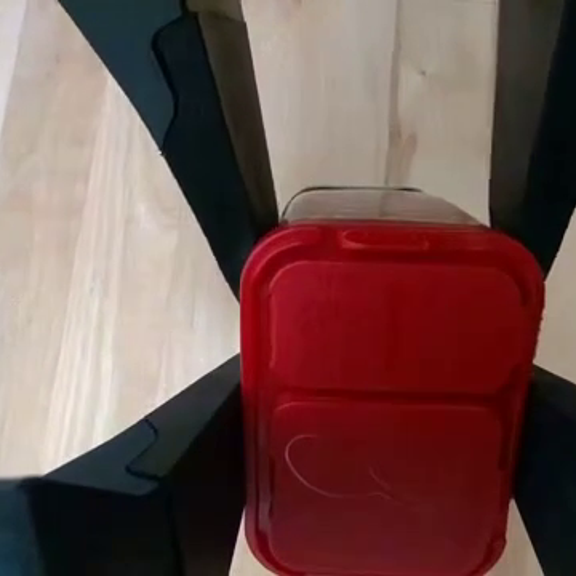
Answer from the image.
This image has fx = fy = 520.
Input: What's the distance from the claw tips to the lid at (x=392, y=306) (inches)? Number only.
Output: 1.7
